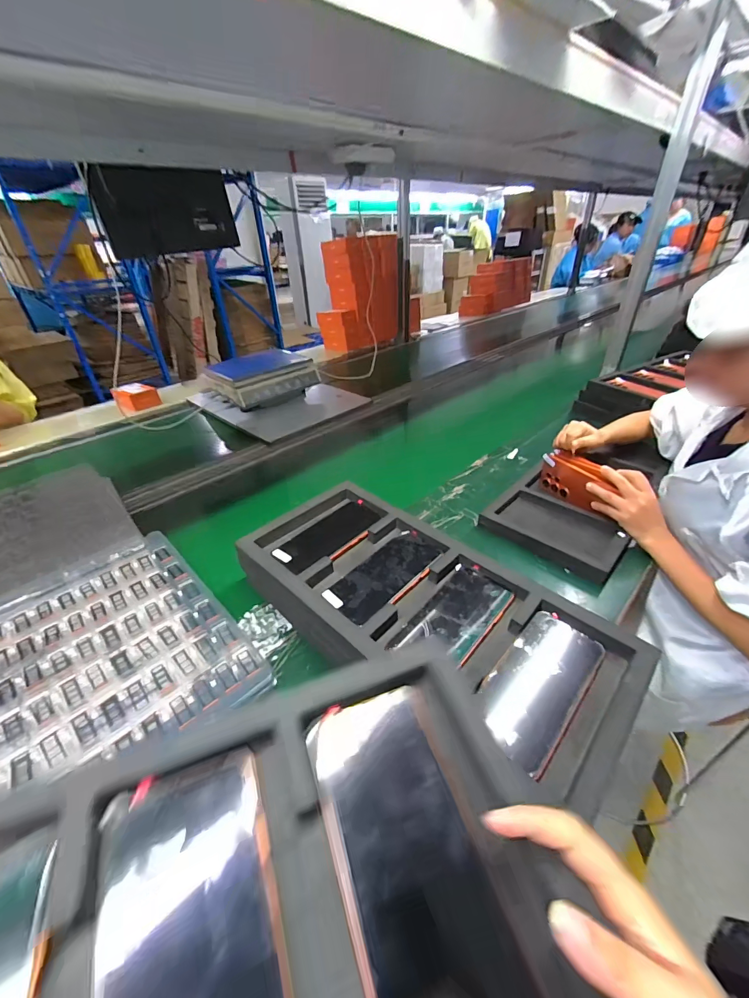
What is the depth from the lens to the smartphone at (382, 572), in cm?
51.2
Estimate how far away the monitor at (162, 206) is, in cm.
106.8
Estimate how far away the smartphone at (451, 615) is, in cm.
44.9
